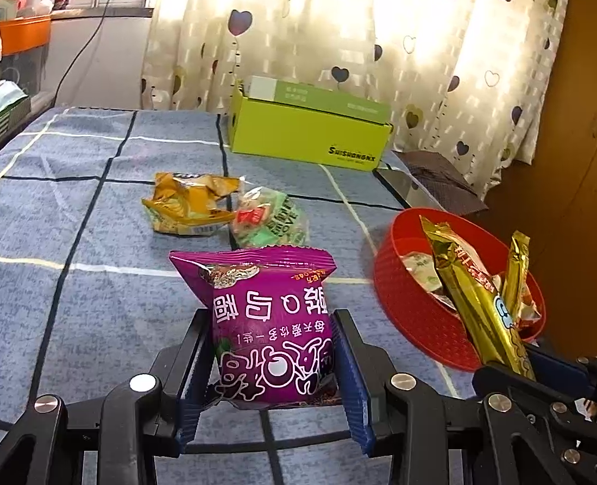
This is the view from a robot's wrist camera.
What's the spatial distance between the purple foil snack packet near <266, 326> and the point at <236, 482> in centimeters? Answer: 13.4
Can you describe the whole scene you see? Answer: A purple snack packet is held upside down between the black jaws of my gripper, above a blue cloth with crossing lines. Farther back are two more wrapped items and a yellow-green box, with a red basket holding gold packets on the right. Pale curtains with heart patterns hang behind the table.
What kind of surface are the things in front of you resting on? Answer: They are on a table covered with a blue cloth crossed by dark and pale lines.
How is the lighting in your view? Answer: Bright behind the curtains, dimmer indoors
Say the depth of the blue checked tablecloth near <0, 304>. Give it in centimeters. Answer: 18.8
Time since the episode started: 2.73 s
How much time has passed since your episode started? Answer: 2.73 seconds
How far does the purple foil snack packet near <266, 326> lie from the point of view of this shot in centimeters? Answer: 10.2
